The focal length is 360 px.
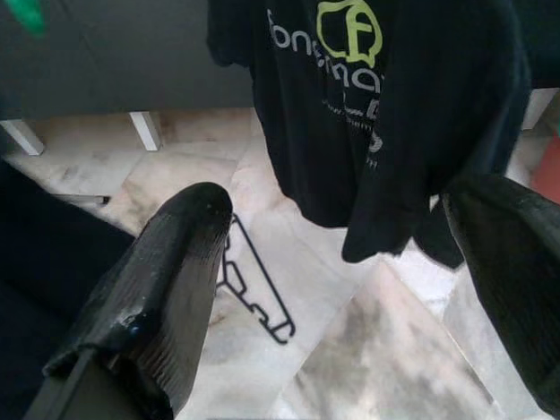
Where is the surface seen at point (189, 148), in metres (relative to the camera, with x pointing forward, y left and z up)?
(0.994, 0.250, 0.171)

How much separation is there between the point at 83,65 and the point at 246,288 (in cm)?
58.8

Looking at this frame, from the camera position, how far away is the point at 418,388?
63.3cm

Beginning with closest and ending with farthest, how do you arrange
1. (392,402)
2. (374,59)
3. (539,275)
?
1. (539,275)
2. (374,59)
3. (392,402)

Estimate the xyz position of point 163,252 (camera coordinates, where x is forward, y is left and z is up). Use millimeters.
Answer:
(61, 20, -7)

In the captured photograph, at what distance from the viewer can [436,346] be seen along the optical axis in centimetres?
67.2

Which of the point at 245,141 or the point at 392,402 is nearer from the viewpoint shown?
the point at 392,402

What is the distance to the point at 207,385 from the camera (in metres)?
0.649

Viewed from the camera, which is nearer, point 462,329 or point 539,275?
point 539,275

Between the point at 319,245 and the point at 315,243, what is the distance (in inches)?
0.40

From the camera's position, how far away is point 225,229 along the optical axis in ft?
0.297

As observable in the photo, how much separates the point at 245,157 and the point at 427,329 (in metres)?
0.594

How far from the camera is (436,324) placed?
2.276ft

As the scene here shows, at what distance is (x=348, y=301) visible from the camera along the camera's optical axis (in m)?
0.727

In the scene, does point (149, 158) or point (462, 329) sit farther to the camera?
point (149, 158)

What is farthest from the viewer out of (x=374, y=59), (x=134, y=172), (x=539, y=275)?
(x=134, y=172)

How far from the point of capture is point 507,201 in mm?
75

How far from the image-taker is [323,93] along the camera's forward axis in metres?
0.397

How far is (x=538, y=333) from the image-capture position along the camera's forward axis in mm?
65

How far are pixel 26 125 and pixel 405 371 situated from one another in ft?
3.902

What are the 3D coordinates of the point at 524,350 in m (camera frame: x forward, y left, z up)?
(0.069, -0.047, -0.027)

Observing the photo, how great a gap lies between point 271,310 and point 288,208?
25.2cm

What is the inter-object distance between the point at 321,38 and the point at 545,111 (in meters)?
0.818
